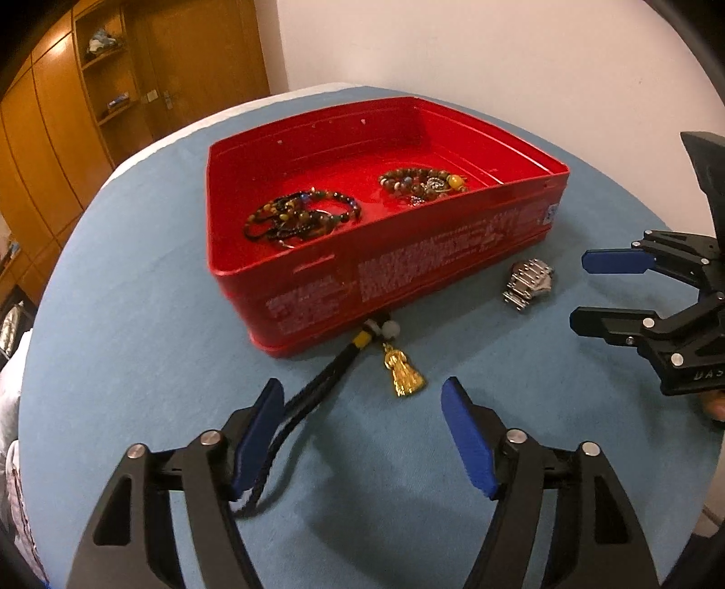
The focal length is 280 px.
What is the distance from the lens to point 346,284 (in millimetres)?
127

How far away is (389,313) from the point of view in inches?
6.25

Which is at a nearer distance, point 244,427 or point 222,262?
point 244,427

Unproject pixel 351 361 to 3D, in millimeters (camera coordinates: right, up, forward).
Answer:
(-5, -28, 144)

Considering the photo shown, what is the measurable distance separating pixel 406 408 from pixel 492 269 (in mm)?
115

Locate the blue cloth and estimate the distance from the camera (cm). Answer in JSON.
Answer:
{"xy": [136, 345], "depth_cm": 15.7}

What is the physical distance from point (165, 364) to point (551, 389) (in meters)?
0.24

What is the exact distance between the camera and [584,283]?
0.17 meters

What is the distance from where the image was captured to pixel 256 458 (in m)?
0.07

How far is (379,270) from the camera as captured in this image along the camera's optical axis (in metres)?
0.13

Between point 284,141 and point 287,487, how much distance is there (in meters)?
0.31

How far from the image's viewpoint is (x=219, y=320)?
166 millimetres

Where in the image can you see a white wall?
[499, 55]

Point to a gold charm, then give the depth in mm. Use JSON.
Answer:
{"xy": [403, 372], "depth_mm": 136}

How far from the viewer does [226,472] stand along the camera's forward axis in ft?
0.20

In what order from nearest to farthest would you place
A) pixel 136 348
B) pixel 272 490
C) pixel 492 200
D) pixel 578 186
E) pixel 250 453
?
1. pixel 250 453
2. pixel 272 490
3. pixel 492 200
4. pixel 136 348
5. pixel 578 186

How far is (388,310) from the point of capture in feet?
0.52

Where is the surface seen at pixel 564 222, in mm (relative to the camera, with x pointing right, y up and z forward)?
(200, 84, 211)

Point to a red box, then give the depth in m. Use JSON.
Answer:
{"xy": [408, 267], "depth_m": 0.139}

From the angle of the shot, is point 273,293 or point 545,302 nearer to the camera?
point 273,293

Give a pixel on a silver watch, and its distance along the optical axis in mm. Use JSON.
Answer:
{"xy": [528, 283], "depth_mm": 152}

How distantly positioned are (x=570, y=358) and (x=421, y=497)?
0.12m
